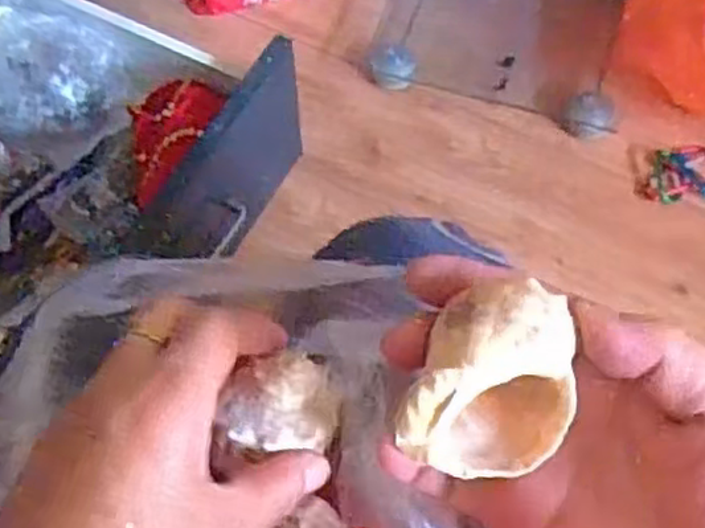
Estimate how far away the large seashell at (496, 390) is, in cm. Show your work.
Edge pixels: (485, 280), (485, 478)
Physical span ≈ 5.9 cm
Apparent span = 478 - 280 = 198 px
Focal length ≈ 870 px
Depth = focal length * physical span / apparent span = 870 * 5.9 / 198 = 25.9 cm
